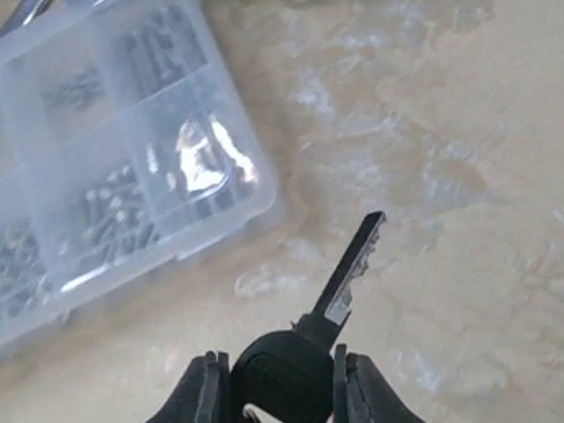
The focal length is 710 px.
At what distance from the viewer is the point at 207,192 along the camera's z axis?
28.5cm

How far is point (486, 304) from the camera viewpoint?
28.3 centimetres

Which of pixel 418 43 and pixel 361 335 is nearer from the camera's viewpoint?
pixel 361 335

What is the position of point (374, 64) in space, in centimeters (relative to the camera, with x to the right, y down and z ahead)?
(4.2, -6.7, 32.5)

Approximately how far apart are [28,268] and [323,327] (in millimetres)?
195

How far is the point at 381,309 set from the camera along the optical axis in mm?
295

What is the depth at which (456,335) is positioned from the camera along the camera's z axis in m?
0.283

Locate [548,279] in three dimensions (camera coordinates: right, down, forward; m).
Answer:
(0.105, 0.027, 0.279)

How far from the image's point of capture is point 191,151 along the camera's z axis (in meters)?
0.293

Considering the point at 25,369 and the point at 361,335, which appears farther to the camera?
the point at 25,369

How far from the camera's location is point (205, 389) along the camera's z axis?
110mm

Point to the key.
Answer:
(330, 310)

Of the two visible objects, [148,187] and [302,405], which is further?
[148,187]

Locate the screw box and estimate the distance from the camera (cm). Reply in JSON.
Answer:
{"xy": [48, 207], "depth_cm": 30.7}

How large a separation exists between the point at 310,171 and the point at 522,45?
4.21 inches

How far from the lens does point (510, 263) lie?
0.284 metres

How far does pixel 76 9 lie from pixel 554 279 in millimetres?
240

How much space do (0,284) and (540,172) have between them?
0.755 feet

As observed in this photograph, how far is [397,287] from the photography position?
0.968 ft
